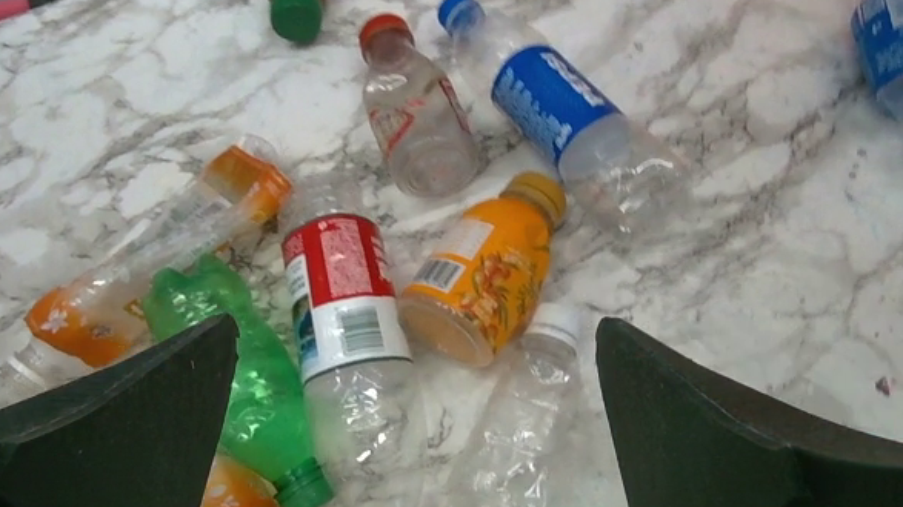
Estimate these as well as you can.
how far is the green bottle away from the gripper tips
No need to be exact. 20 centimetres
